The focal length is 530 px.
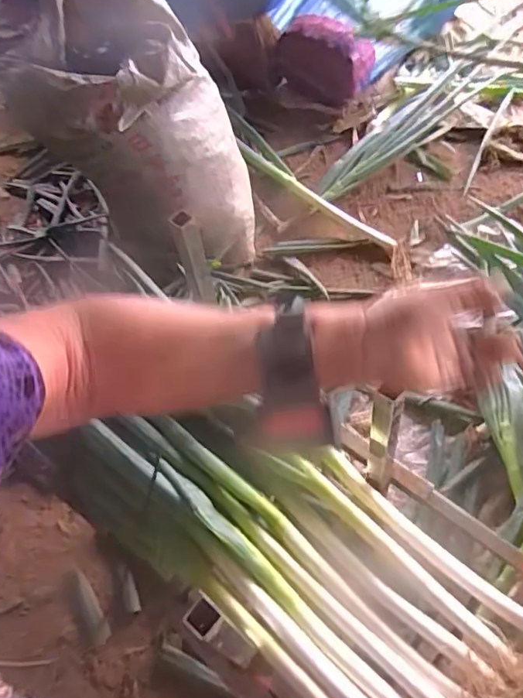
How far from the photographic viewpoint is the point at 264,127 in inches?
56.26

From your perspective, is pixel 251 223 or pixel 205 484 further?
pixel 251 223

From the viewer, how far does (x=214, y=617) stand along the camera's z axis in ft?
1.467

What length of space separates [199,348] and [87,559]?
0.671 meters

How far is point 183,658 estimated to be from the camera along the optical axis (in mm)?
789

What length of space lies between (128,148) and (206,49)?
1.997ft

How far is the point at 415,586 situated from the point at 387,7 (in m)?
1.393

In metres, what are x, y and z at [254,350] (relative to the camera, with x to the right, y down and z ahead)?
(-0.004, 0.001, 0.357)

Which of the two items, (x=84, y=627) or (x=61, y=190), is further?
(x=61, y=190)

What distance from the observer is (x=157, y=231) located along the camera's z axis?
4.069 ft

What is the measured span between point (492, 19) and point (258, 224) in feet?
3.109

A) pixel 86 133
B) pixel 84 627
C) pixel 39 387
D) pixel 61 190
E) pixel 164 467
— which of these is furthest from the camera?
pixel 61 190

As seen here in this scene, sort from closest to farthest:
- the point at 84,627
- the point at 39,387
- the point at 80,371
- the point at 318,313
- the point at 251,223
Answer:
the point at 39,387
the point at 80,371
the point at 318,313
the point at 84,627
the point at 251,223

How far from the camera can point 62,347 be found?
1.090 ft

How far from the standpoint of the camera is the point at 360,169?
1.270 m

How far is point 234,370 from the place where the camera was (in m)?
0.361

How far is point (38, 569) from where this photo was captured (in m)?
0.879

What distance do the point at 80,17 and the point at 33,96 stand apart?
0.688ft

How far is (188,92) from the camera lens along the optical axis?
40.47 inches

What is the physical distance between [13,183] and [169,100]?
76.3 centimetres

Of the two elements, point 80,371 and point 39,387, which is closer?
point 39,387

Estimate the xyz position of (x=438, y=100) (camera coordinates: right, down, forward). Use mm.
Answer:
(434, -609, 1279)

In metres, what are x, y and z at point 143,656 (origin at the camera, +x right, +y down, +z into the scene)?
(-0.173, 0.451, 0.794)
